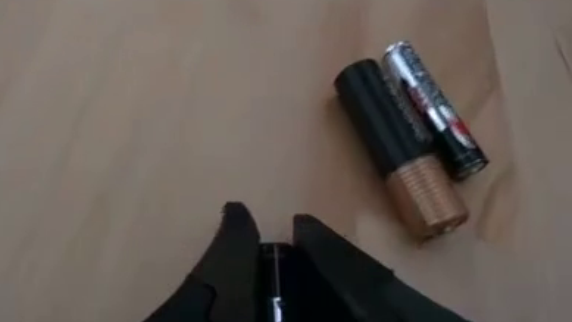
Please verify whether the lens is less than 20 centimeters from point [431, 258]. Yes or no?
yes
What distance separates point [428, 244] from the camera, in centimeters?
10.3 centimeters
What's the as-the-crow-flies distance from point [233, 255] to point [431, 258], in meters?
0.043 meters
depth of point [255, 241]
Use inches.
3.5 inches
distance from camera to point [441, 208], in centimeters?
10.2 centimeters
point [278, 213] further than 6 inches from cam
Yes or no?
no
